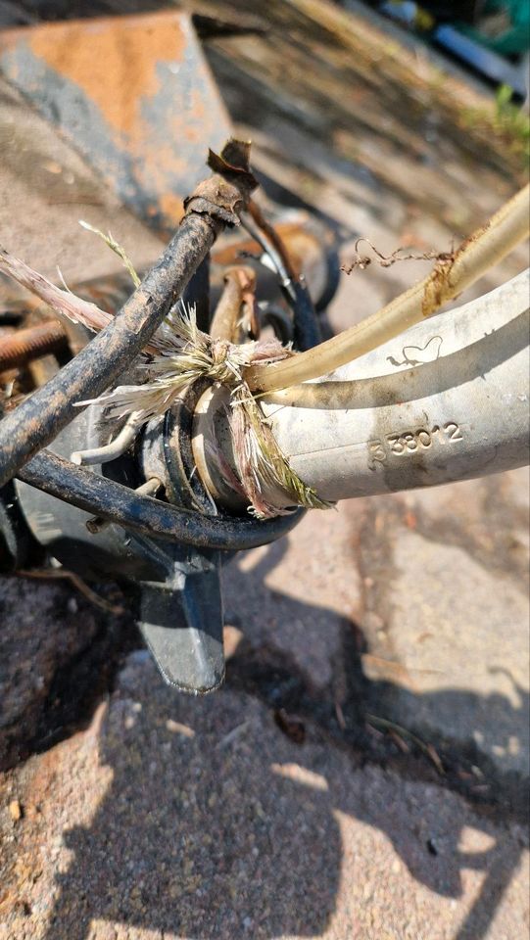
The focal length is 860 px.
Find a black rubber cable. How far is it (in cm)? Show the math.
Location: (148, 509)
Edge pixels: (19, 472), (273, 540)
Apparent size = sqrt((273 - 19)^2 + (540 - 472)^2) = 263 px
Physical size ≈ 8.0 cm
Depth = focal length * physical size / apparent size = 860 * 8.0 / 263 = 26.2 cm
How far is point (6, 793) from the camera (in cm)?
33.7
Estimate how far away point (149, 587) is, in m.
0.314
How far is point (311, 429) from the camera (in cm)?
26.5
